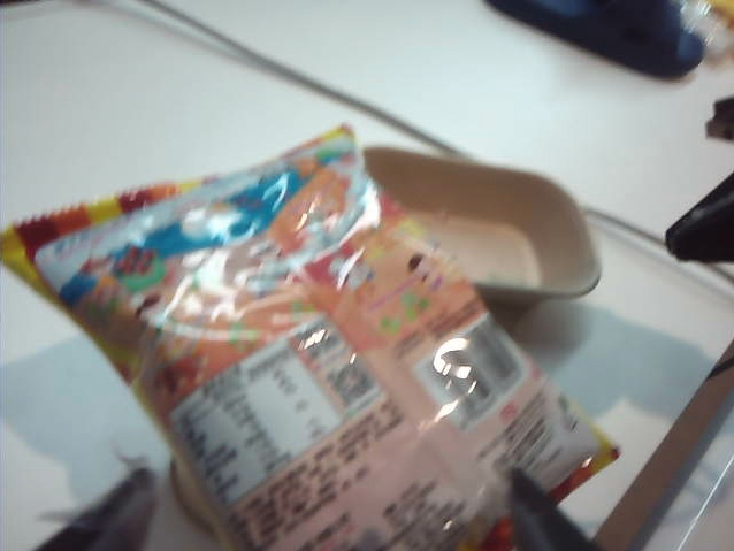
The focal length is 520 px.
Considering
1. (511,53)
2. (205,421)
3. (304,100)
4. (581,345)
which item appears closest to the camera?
(205,421)

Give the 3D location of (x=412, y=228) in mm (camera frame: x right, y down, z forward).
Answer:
(16, -17, 188)

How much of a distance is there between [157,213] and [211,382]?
0.215 ft

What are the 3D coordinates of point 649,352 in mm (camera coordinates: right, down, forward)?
(212, 58, 390)

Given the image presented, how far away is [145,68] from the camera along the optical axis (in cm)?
41.8

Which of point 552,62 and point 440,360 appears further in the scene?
point 552,62

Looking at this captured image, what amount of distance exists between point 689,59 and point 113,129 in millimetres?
624

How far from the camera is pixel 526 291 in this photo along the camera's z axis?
13.07 inches

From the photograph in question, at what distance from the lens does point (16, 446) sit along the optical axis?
10.21 inches

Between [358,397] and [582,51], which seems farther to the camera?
[582,51]

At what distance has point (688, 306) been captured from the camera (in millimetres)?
426

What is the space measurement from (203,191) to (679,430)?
0.354 metres

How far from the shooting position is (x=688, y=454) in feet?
1.164

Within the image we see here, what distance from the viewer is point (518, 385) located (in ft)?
0.554

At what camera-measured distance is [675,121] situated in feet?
1.882

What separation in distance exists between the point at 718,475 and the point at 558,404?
263mm

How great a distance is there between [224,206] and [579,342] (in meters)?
0.294

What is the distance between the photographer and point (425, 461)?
5.85 inches

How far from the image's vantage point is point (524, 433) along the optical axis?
164 millimetres

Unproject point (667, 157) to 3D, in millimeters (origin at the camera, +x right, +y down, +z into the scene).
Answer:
(308, -122, 533)

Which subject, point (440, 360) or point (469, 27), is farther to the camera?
point (469, 27)

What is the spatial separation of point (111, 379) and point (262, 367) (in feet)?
0.577

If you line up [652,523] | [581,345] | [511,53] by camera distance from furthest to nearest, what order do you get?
1. [511,53]
2. [581,345]
3. [652,523]
